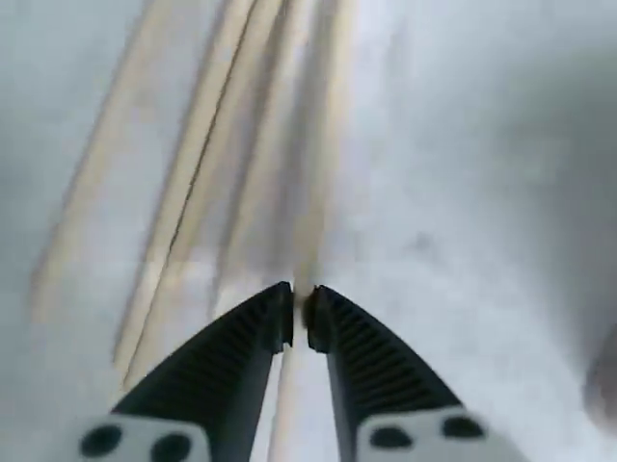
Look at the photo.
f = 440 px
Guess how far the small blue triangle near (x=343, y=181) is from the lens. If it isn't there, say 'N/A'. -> N/A
Estimate the distance that separates the white table near (x=463, y=192) and pixel (x=481, y=199). If it isn't there, say 'N/A'. -> My estimate is 0.6 centimetres.
Camera-wise, pixel (x=319, y=448) or pixel (x=563, y=50), which is closer? -> Pixel (x=563, y=50) is closer.
